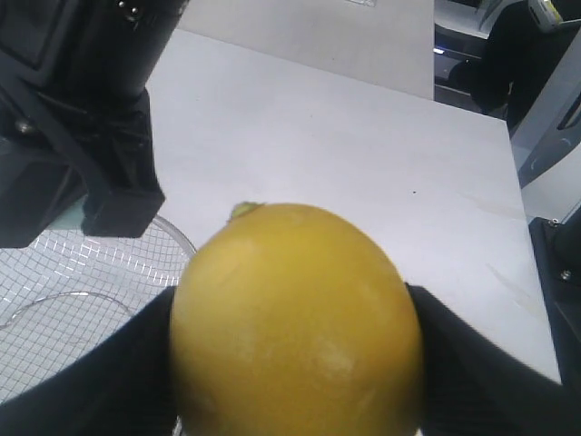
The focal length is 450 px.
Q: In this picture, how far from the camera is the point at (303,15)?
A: about 0.752 m
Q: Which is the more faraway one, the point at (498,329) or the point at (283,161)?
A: the point at (283,161)
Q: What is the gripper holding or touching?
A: It appears to be holding a round, yellow, fruit-like object between its dark fingers.
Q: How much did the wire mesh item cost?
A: I can't tell its price from the photo.
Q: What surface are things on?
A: A smooth white tabletop
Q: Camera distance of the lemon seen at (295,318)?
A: about 0.083 m
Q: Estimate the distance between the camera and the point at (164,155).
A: about 0.451 m
